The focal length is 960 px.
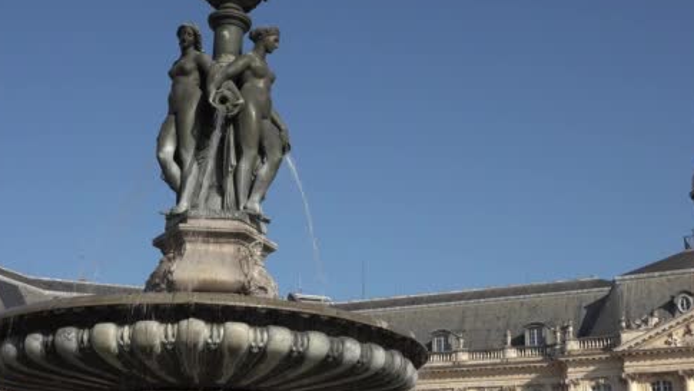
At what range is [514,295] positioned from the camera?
66.8m

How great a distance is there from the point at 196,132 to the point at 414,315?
190 ft

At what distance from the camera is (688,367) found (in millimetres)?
56853

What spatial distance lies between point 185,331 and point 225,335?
0.37 metres

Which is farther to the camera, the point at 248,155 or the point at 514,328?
the point at 514,328

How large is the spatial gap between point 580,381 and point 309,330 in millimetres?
54253

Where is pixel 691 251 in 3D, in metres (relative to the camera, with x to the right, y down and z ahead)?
(23.11, 3.74, 63.87)

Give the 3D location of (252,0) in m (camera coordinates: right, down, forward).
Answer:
(-1.34, -2.77, 13.68)

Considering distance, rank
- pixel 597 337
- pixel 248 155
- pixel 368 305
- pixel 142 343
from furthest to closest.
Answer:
pixel 368 305, pixel 597 337, pixel 248 155, pixel 142 343

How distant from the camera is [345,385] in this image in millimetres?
10668

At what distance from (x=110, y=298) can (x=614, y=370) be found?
5471cm

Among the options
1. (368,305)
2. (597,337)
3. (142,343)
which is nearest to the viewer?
(142,343)

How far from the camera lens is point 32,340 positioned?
9.45m

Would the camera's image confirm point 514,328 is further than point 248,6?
Yes

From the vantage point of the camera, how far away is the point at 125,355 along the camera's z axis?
9.25 m

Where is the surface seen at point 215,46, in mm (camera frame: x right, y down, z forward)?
(-1836, -2076, 13425)

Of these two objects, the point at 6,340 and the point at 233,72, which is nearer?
the point at 6,340

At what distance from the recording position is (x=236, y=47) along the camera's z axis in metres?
13.4

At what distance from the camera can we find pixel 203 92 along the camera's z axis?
12.4 m

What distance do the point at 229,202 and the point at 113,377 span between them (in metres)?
2.98

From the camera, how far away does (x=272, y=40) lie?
12819 millimetres

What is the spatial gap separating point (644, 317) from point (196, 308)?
54.0m

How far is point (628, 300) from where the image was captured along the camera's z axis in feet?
199
